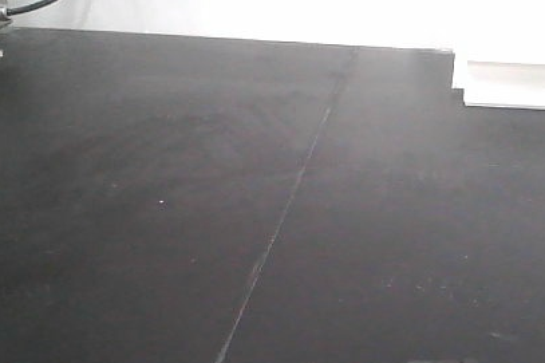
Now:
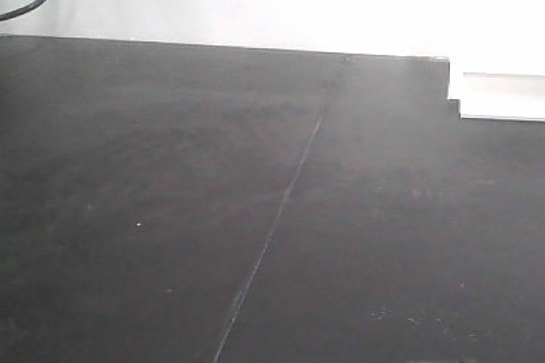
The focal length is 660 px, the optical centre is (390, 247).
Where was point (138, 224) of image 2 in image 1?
[161, 201]
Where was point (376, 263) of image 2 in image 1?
[385, 236]
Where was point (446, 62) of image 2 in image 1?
[450, 54]
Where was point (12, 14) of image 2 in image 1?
[32, 6]
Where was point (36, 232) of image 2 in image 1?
[65, 208]
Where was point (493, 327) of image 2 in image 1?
[495, 293]
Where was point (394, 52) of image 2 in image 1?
[400, 45]
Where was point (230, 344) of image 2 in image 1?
[251, 307]
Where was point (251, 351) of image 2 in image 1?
[270, 313]
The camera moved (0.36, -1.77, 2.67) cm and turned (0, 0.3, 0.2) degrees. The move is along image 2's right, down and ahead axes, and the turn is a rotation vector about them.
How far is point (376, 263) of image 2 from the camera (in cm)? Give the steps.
In image 1: (385, 236)
Lens distortion: small
Without the rotation = (385, 236) rotated by (0, -0.3, -0.2) degrees = (382, 236)
Parallax in y = 236 − 263 = -27 px
Pixels from centre = 236 − 247 = -11 px
Depth = (focal length × move down − pixels from centre × move ahead) ÷ parallax = (660 × (-1.77) − (-11) × 2.67) ÷ (-27) = (-1168.2 − (-29.37)) ÷ (-27) = -1138.83 ÷ (-27) = 42.2 cm
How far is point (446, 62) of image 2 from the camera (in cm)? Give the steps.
In image 1: (450, 54)
Lens distortion: small
Without the rotation = (450, 54) rotated by (0, -0.3, -0.2) degrees = (446, 54)
Parallax in y = 54 − 62 = -8 px, too small to triangulate
Estimated depth ≈ 79.6 cm
